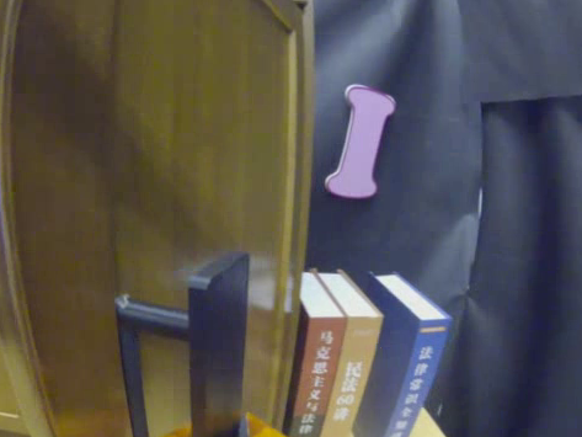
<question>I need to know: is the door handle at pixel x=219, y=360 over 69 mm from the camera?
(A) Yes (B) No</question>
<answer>(A)</answer>
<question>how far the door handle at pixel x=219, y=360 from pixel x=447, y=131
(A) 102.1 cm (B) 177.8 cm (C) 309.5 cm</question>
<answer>(A)</answer>
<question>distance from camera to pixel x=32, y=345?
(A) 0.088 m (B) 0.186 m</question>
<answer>(A)</answer>
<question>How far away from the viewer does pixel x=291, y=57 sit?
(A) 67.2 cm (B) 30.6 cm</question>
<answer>(B)</answer>
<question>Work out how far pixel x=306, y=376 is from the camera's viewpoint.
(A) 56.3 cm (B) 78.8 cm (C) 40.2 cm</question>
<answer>(C)</answer>
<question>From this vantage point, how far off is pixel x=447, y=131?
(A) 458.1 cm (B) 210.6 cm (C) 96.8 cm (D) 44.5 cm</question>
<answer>(C)</answer>
